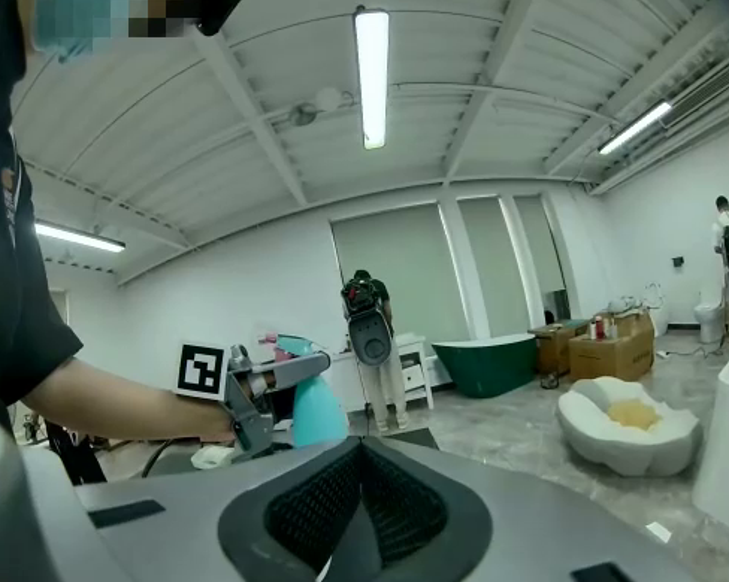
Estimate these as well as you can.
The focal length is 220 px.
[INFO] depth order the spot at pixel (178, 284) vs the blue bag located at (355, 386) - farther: no blue bag in view
